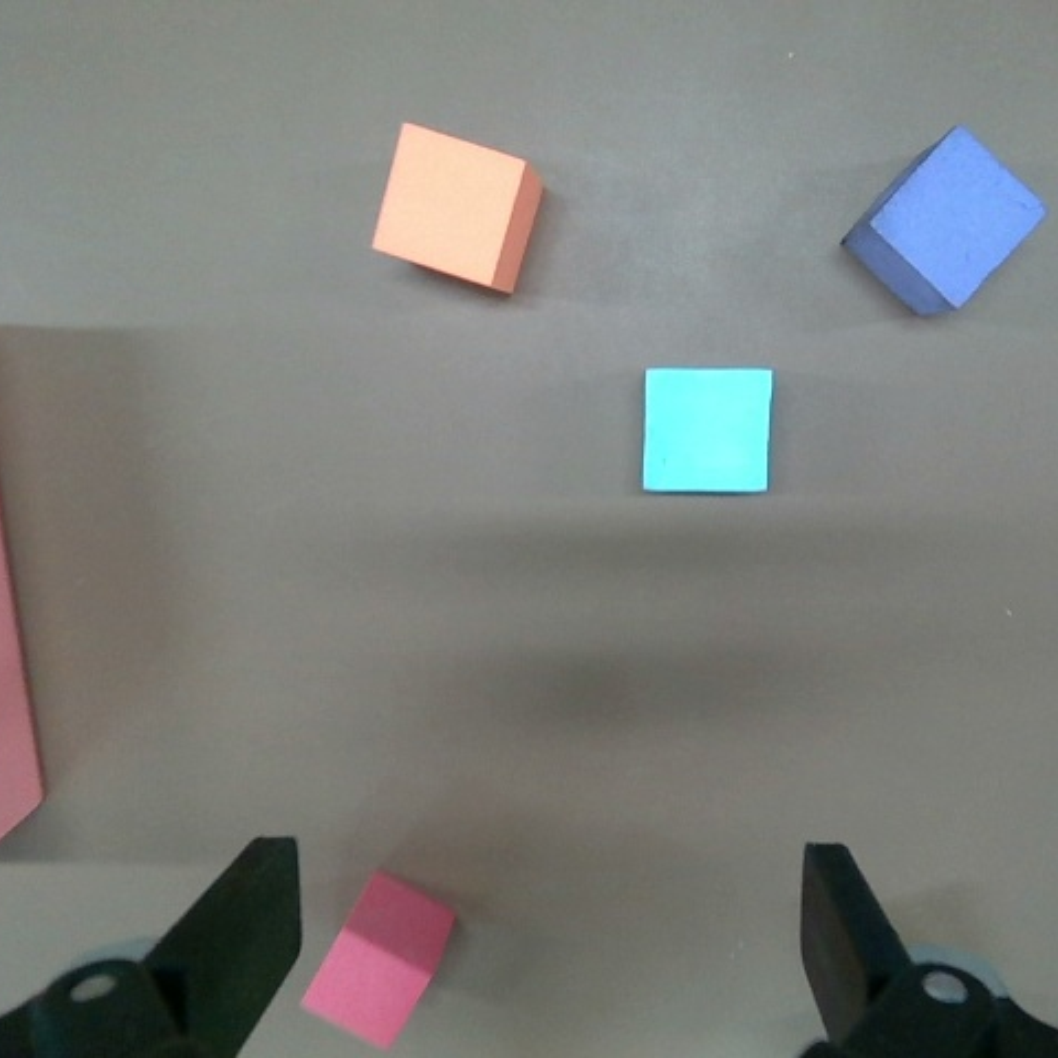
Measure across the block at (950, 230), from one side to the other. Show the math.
Real size ≈ 6.1 cm
Edge pixels: (896, 178), (991, 270)
Size in the image = √((991 − 896)² + (270 − 178)²) = 132 px
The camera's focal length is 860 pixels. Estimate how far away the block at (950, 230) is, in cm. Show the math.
Distance = focal length × real size ÷ size in the image = 860 × 6.1 ÷ 132 = 39.7 cm
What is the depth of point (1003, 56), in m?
0.431
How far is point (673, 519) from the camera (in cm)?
48.5
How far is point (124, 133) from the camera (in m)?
0.457
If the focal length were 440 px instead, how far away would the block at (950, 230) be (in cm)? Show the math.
Distance = focal length × real size ÷ size in the image = 440 × 6.1 ÷ 132 = 20.3 cm
